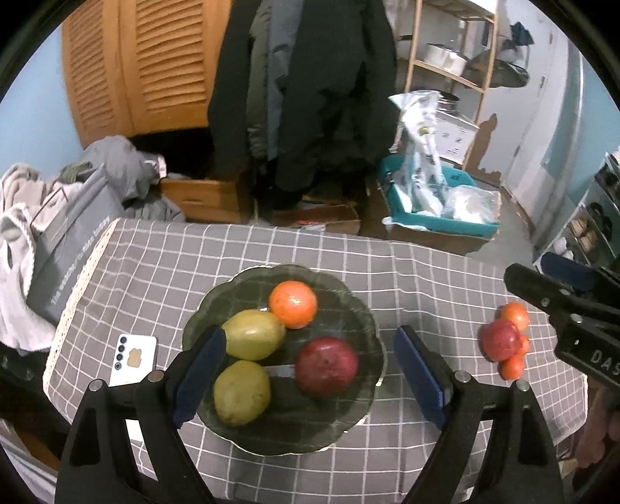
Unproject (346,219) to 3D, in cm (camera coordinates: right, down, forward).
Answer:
(12.7, -14.4, 79.0)

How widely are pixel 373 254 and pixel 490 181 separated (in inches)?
74.34

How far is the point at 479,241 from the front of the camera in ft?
1.884

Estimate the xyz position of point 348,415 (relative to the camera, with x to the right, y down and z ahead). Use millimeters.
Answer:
(46, 179, 234)

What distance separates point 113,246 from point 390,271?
52.3 centimetres

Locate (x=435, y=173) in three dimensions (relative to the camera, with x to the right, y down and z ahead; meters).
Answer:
(0.326, -0.228, 0.519)

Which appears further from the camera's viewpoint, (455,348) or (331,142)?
(331,142)

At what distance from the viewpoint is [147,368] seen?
0.250 m

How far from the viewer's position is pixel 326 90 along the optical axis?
1.301 feet

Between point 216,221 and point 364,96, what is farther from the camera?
point 216,221

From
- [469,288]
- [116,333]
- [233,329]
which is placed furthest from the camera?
[469,288]

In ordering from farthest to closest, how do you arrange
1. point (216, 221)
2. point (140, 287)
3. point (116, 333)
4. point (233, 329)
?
point (216, 221), point (140, 287), point (116, 333), point (233, 329)

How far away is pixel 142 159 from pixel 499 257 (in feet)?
5.588

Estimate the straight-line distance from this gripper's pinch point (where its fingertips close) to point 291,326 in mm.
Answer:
174

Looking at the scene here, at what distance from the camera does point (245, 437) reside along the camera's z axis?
212mm

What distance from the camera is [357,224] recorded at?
0.766m

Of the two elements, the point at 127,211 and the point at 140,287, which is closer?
the point at 140,287

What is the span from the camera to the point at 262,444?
0.204 metres

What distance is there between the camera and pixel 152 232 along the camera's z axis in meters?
0.380

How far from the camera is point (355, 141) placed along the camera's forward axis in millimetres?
573

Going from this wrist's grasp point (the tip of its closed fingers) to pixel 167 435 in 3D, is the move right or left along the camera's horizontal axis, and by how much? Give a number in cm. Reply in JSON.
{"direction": "left", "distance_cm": 3.8}

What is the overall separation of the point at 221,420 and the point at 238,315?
0.415 feet

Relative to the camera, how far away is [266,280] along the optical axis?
0.321m

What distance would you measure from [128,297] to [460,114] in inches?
44.51

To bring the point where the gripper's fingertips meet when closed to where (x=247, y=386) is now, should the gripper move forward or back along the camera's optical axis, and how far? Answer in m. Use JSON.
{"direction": "forward", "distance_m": 0.089}

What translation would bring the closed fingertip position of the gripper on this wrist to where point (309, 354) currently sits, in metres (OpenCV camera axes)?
(0.001, 0.067, 0.116)

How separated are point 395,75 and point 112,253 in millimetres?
776
